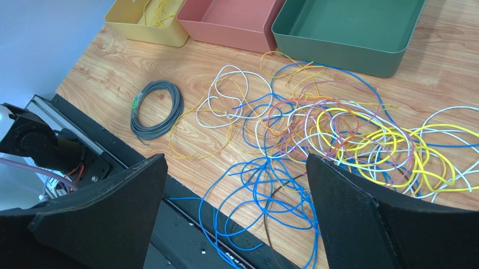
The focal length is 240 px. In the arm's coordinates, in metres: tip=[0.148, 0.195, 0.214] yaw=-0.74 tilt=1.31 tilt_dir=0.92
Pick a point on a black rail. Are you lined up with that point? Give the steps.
Black rail: at (191, 235)
Where the gripper would land if lowered straight down: (288, 202)
Gap right in the image ≈ -0.149 m
Gap up in the image ≈ -0.040 m
Image right, in the arm's axes = (cos(yaw), sin(yaw)) = (cos(-0.74), sin(-0.74)) = (0.738, -0.674)
Image up, in the arm's axes = (-sin(yaw), cos(yaw)) = (0.674, 0.738)
Move = gap right × image right + gap up × image up = -0.149 × (0.738, -0.674) + (-0.040) × (0.674, 0.738) = (-0.137, 0.071) m
New position = tip + move = (0.148, 0.195) + (-0.137, 0.071) = (0.011, 0.266) m
Length of the move = √((-0.137)² + 0.071²) = 0.154 m
Lined up (within 0.02 m)? 0.154 ≥ 0.02, so no
